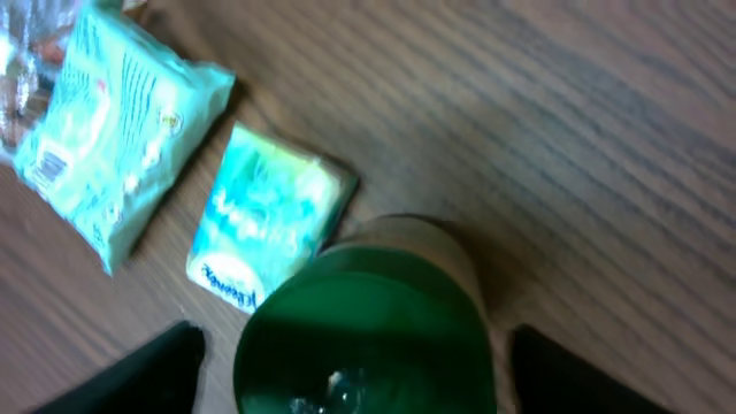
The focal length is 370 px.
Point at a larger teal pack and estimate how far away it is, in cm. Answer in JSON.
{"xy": [109, 127], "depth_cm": 17.0}
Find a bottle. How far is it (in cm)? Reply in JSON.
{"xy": [367, 311], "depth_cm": 8.5}
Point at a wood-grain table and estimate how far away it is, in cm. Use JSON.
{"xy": [598, 137], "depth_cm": 14.4}
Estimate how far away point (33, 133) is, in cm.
18.5
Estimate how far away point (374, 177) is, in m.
0.166
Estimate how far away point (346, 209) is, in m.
0.171
